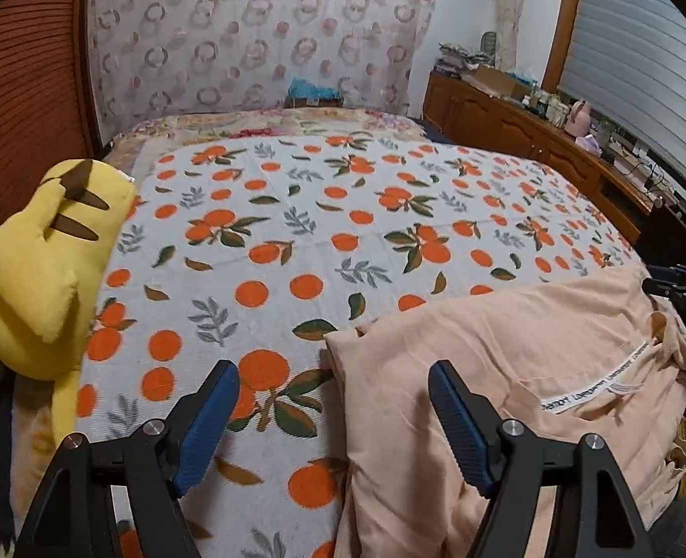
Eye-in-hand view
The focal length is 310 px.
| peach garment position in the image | x=500, y=367 |
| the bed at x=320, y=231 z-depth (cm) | 23.7 |
